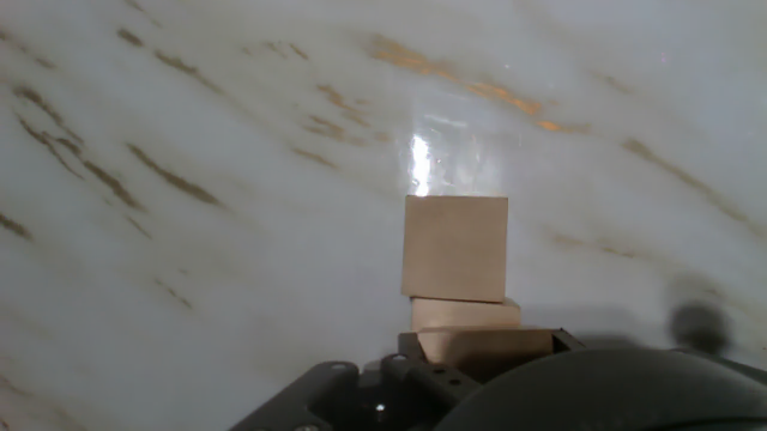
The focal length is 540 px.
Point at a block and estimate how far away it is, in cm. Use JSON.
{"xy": [453, 255], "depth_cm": 25.2}
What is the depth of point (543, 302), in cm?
29.4
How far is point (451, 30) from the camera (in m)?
0.31
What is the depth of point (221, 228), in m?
0.32
